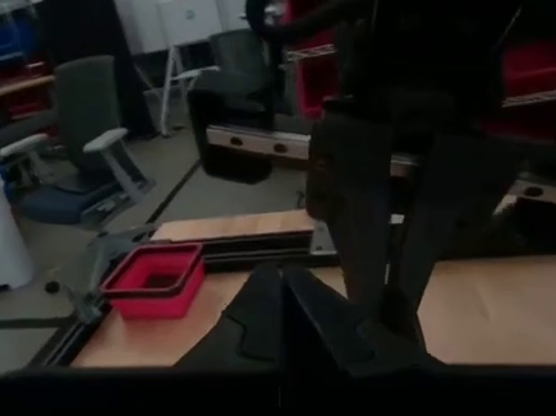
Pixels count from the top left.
Query: What depth would a depth sensor at the camera report for the spot at 165,151? Answer in m. No need to be exact. Digits only.
Result: 4.0
Query: What depth would a depth sensor at the camera report for the spot at 88,84? Answer in m. No need to be exact. Digits only.
Result: 1.9
Query: What depth would a depth sensor at the camera report for the spot at 265,137? Answer in m. No need to be exact. Digits only.
Result: 0.2
Query: What depth would a depth sensor at the camera report for the spot at 322,55? Answer in m. No need to be exact. Digits only.
Result: 1.7
Query: What depth would a depth sensor at the camera report for the spot at 63,280? Answer in m. No need to be exact. Digits only.
Result: 2.2
Query: What depth would a depth sensor at the camera report for the spot at 42,161? Answer in m. No need to be exact. Digits only.
Result: 2.1
Query: What's the distance from my viewpoint to the spot at 196,12? Answer in m. No need to be exact. Digits only.
Result: 4.1
